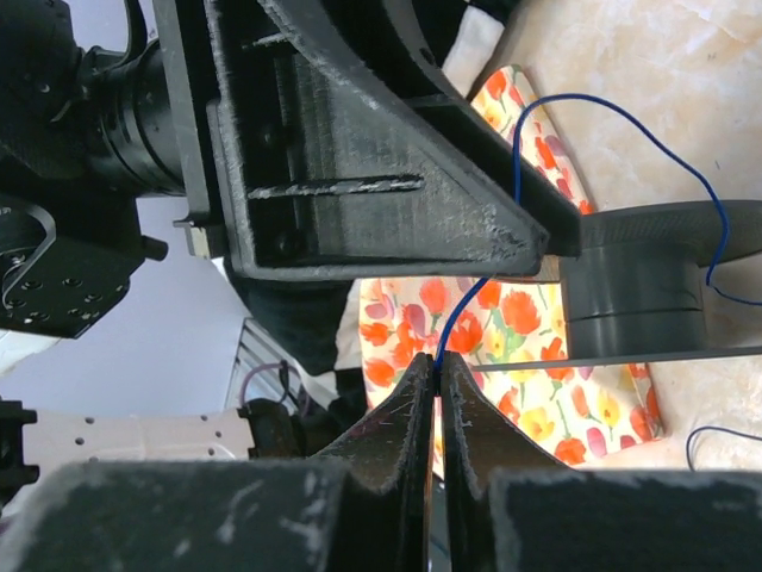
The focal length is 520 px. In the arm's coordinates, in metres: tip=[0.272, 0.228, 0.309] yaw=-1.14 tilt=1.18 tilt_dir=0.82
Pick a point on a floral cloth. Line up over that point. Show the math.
Floral cloth: pixel (585, 410)
Going straight down, the gripper lands at: (722, 369)
Gap right in the image ≈ -0.100 m
Gap up in the image ≈ -0.032 m
Image right, in the arm's axes = (cos(yaw), sin(yaw)) = (cos(-1.14), sin(-1.14)) = (0.418, -0.909)
Image up, in the arm's axes = (-sin(yaw), cos(yaw)) = (0.909, 0.418)
Move = gap right * image right + gap up * image up = -0.100 * (0.418, -0.909) + (-0.032) * (0.909, 0.418) = (-0.071, 0.078) m
Goal = tip + move = (0.272, 0.228) + (-0.071, 0.078) = (0.201, 0.306) m
Length of the move = sqrt((-0.071)^2 + 0.078^2) = 0.105 m
Lined up already (within 0.02 m)? 0.105 >= 0.02, so no
